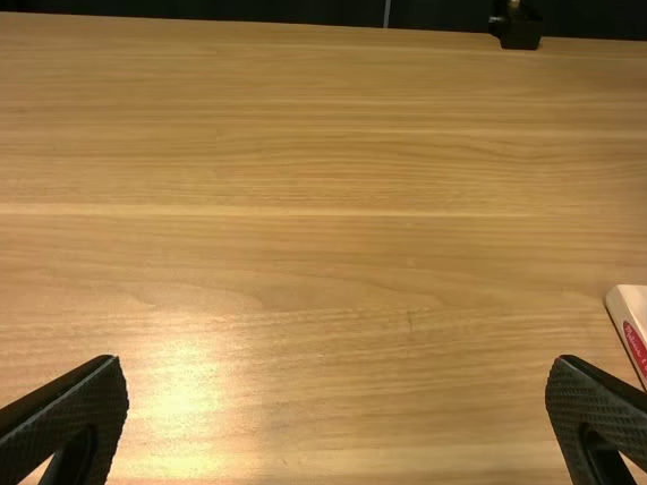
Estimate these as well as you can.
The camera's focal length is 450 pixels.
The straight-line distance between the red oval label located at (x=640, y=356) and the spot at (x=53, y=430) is 26.6 cm.
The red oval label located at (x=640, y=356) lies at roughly 23.0 cm from the camera.
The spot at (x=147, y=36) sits 50.5 cm from the camera.
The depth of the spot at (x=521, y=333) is 24.8 cm.
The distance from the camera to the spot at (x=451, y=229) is 30.4 cm.
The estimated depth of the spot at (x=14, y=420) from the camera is 6.3 cm.
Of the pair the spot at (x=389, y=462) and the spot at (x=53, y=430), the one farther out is the spot at (x=389, y=462).
